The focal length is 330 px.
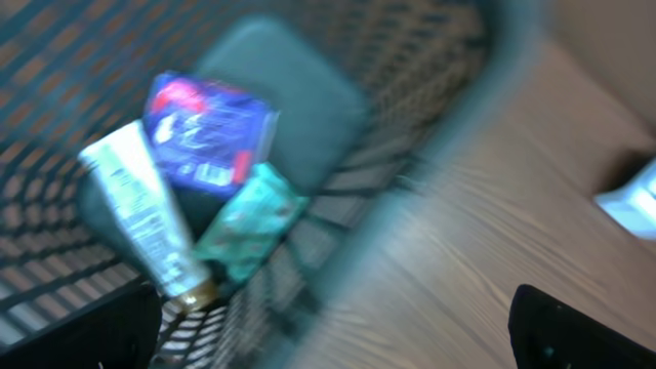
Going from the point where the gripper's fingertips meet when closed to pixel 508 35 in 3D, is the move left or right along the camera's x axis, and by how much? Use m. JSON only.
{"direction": "right", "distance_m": 0.116}

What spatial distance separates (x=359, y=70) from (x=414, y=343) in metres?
0.384

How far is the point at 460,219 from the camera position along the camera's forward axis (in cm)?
49.9

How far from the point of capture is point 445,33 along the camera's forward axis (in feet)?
0.887

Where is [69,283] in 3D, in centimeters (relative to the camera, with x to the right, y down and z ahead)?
(-23.8, 8.9, 30.0)

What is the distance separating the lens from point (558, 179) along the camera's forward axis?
52.7cm

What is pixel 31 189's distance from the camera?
0.329 m

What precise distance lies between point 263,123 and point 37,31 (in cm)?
21.0

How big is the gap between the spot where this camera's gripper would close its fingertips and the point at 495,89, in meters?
0.177

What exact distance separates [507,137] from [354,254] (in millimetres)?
435

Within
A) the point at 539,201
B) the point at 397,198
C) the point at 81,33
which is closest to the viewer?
the point at 397,198

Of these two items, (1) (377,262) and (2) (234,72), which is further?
(1) (377,262)

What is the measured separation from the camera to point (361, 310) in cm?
46.8

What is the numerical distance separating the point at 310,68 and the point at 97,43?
242 millimetres

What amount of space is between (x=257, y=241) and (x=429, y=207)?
256 millimetres

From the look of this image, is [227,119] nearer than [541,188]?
Yes

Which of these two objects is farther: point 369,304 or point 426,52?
point 369,304

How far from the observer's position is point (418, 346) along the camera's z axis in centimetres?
47.4

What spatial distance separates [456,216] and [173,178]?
0.390m

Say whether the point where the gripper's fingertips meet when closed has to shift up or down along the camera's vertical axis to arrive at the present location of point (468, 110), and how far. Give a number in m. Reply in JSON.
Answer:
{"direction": "up", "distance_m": 0.079}

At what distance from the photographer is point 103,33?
0.944 ft

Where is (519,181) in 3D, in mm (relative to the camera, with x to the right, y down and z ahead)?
(296, -5, 517)

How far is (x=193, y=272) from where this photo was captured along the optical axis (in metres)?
0.366

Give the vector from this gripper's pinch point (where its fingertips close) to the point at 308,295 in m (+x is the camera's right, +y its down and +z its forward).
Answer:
(-0.012, 0.035, 0.111)

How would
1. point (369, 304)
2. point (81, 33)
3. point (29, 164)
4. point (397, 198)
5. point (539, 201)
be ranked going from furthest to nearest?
point (539, 201), point (369, 304), point (29, 164), point (81, 33), point (397, 198)

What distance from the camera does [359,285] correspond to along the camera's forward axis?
1.545ft

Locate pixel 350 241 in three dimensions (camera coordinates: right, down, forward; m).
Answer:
(0.012, 0.034, 0.202)
